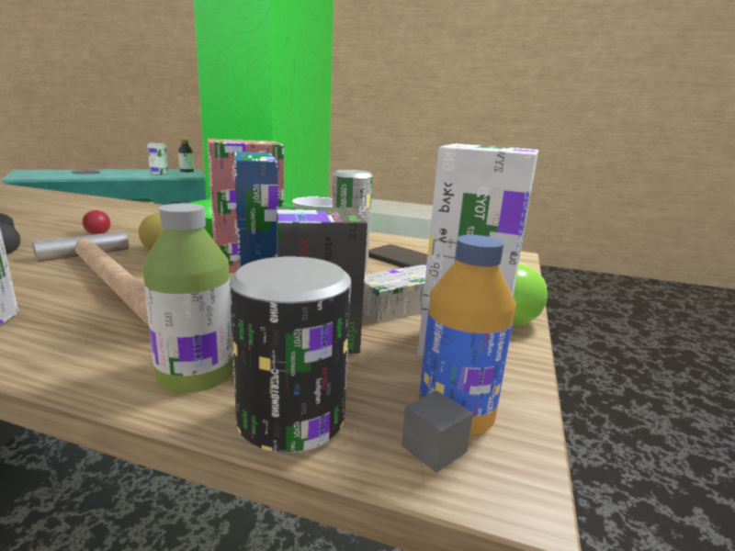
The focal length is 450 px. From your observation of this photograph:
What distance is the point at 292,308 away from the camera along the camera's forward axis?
0.813 feet

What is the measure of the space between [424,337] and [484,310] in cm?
12.9

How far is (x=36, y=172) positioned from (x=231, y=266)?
1.620 meters

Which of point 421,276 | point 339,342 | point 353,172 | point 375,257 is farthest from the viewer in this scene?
point 375,257

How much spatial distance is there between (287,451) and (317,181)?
1.738 meters

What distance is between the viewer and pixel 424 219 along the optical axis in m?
1.929

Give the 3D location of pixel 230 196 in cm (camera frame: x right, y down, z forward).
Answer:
(-17.1, -9.9, 56.2)

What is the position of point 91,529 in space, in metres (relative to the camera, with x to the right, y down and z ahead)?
(-0.672, 0.619, 1.099)

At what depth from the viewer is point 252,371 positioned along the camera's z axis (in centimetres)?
26.6

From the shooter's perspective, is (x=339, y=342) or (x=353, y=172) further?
(x=353, y=172)

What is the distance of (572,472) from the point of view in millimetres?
1371

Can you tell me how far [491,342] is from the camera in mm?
289

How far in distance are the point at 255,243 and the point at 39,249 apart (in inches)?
13.93

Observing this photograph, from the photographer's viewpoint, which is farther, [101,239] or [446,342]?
[101,239]

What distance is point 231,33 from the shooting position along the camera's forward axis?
4.787ft

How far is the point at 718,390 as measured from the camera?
185.9cm

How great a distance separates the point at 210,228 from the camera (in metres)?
0.672
